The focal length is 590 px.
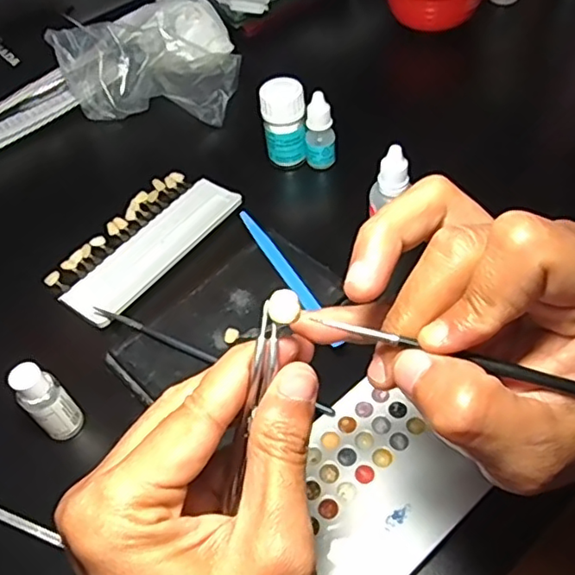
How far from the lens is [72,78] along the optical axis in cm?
55.1

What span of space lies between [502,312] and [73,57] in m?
0.481

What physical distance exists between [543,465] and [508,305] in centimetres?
5.0

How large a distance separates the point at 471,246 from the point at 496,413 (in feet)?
0.171

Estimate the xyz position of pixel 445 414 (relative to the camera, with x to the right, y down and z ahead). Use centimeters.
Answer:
(4.6, 3.7, 17.1)

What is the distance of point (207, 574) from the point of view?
177 mm

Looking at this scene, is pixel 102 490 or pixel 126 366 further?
pixel 126 366

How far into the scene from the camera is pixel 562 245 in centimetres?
16.6

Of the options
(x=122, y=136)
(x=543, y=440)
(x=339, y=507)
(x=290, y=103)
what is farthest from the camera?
(x=122, y=136)

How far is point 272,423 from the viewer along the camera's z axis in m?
0.198

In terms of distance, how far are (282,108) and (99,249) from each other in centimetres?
17.7

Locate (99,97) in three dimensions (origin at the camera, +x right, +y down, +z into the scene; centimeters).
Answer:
(-17.2, -17.3, 55.1)

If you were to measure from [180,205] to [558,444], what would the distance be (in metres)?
0.363

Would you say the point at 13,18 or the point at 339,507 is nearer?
the point at 339,507

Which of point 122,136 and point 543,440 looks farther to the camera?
point 122,136

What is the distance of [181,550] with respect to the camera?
0.585 feet

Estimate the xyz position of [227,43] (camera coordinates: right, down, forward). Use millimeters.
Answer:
(-59, -239, 592)

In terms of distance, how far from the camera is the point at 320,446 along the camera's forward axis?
1.097ft

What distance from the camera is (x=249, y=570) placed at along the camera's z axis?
0.175m

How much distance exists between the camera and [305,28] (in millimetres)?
685

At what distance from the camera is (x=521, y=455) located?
0.574 ft

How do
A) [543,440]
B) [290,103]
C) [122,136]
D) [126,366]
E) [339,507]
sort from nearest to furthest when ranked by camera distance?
1. [543,440]
2. [339,507]
3. [126,366]
4. [290,103]
5. [122,136]

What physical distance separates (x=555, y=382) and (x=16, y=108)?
1.757 feet
